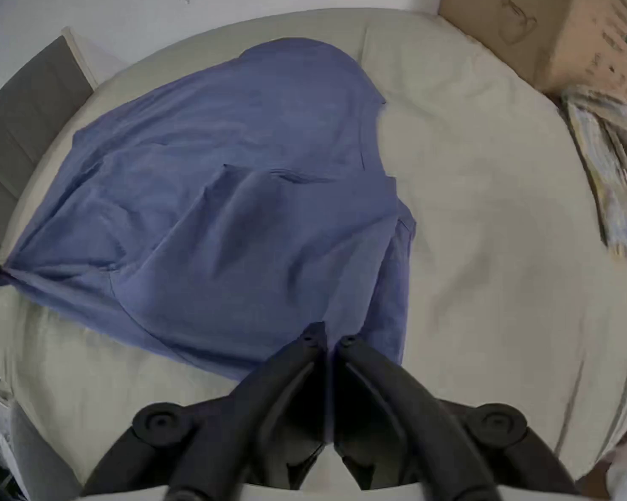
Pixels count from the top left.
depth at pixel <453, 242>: 6.6in
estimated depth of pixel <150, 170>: 9.4in
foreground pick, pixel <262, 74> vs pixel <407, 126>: pixel <407, 126>
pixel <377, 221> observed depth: 7.0in
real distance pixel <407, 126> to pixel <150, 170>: 12.0in
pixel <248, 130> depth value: 9.6in
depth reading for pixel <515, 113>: 9.0in
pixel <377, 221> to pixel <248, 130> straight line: 7.1in
